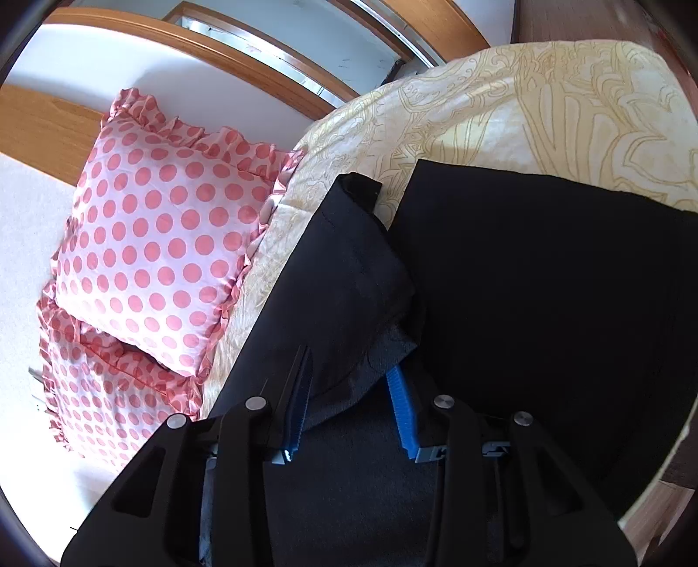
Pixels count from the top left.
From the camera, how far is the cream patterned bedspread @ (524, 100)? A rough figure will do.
Close to 10 cm.
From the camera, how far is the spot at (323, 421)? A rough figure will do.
Close to 13 cm.
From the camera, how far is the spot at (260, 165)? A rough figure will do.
Close to 39 cm.
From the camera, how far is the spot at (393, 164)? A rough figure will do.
Close to 17 cm.
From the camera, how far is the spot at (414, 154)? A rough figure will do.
Close to 16 cm.
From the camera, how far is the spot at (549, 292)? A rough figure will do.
Close to 8 cm.
